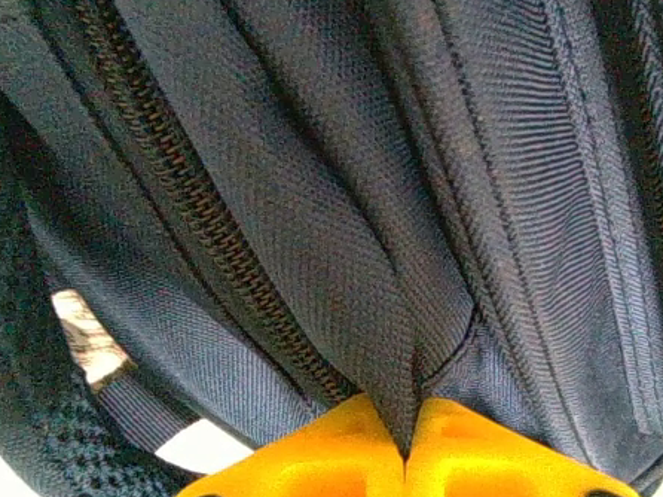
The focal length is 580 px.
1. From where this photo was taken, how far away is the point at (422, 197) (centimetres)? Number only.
7.4
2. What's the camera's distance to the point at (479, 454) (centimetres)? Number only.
7.1
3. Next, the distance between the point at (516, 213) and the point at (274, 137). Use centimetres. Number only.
3.2
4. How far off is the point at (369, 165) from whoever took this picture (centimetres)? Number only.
7.0
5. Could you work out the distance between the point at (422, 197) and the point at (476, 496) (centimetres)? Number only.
3.8
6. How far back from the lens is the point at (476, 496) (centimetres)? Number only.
7.1
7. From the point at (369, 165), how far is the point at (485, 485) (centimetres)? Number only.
4.2
